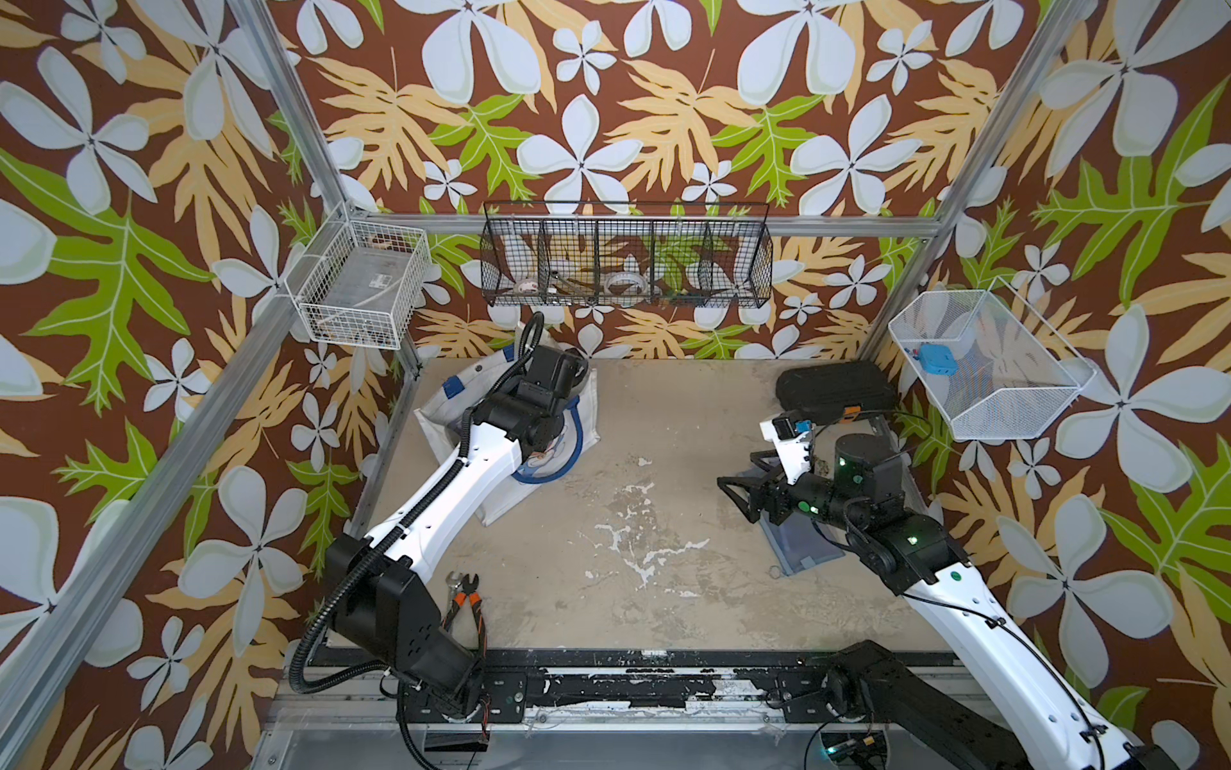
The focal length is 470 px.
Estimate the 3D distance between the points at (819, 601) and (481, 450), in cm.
69.3
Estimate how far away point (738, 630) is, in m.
0.825
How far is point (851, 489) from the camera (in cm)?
55.3
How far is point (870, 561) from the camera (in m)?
0.524
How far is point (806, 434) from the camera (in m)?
0.619
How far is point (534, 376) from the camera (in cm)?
61.4
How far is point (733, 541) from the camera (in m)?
0.933
